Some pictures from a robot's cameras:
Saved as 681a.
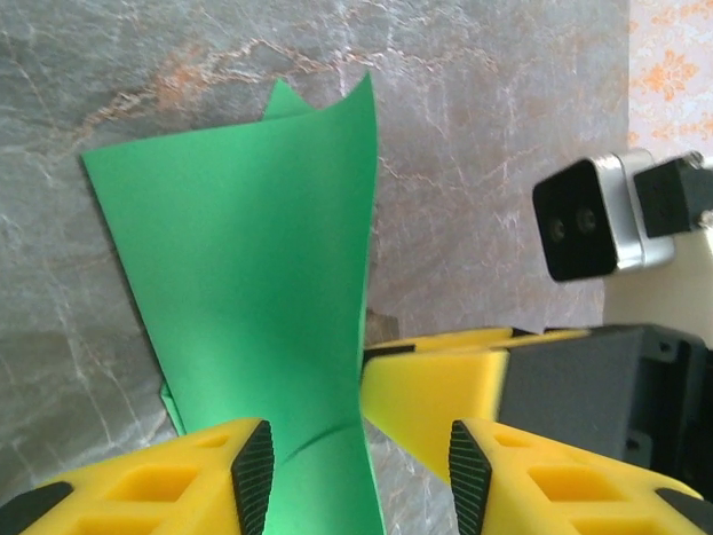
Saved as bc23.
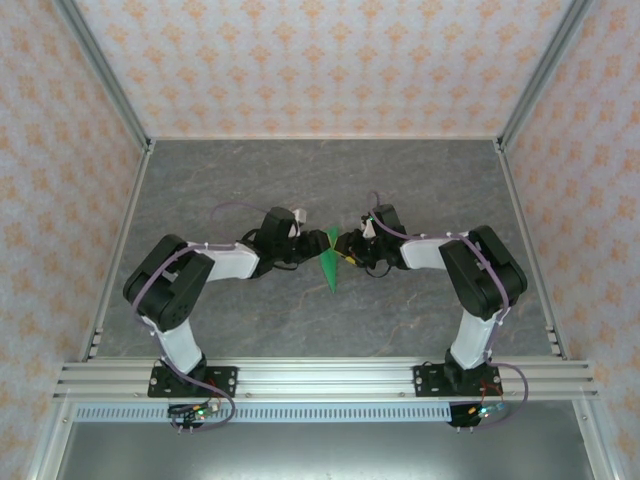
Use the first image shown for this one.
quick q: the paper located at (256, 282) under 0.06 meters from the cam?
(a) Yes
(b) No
(b) No
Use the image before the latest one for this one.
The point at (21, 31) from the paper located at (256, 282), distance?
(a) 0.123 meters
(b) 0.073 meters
(b) 0.073 meters
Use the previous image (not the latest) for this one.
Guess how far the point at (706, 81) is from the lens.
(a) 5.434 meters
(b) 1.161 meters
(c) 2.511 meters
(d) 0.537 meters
(d) 0.537 meters
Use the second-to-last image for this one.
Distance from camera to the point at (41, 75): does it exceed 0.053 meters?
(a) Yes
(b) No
(a) Yes
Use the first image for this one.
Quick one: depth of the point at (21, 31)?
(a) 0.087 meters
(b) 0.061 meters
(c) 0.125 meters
(a) 0.087 meters
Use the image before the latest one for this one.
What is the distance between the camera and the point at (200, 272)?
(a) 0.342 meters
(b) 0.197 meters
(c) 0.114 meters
(c) 0.114 meters
